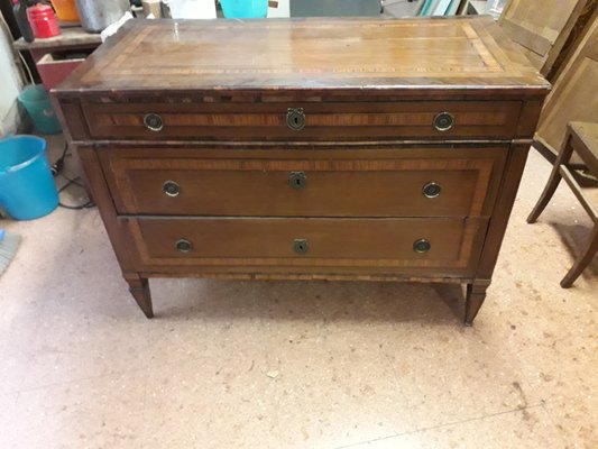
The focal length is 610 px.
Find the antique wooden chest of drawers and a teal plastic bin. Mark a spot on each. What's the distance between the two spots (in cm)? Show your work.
Antique wooden chest of drawers: pixel (306, 148), depth ≈ 152.0 cm
Teal plastic bin: pixel (39, 109), depth ≈ 280.6 cm
Difference across the image ≈ 125.7 cm
Depth difference = 280.6 − 152.0 = 128.6 cm
Straight-line distance = √(difference across the image² + depth difference²) = √(125.7² + 128.6²) = 179.8 cm
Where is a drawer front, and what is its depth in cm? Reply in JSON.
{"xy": [306, 121], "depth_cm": 147.3}
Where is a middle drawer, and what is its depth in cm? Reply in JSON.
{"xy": [310, 185], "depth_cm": 159.0}
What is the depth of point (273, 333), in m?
1.90
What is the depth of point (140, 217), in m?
1.68
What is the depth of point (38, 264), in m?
2.17
